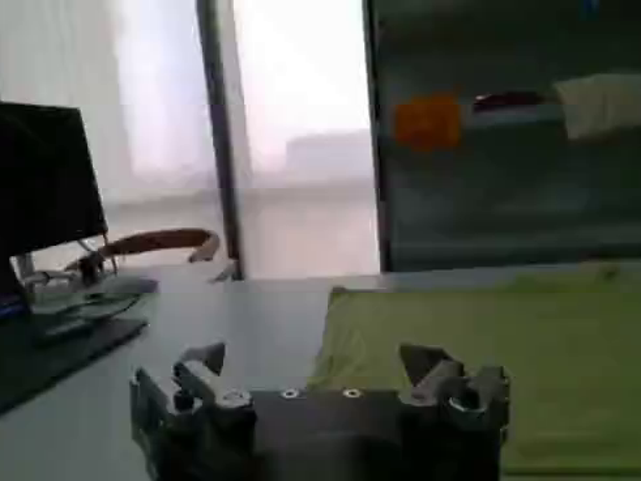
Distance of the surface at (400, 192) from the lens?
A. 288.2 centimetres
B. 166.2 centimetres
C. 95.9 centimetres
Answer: B
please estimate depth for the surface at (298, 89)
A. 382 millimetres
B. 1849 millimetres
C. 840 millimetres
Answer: B
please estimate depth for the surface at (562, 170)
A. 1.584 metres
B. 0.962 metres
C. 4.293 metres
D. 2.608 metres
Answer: A
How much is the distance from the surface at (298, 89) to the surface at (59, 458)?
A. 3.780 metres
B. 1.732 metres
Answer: B
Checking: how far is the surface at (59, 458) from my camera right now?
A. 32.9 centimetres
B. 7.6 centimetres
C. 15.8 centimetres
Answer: A
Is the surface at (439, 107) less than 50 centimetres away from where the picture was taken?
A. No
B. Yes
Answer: A
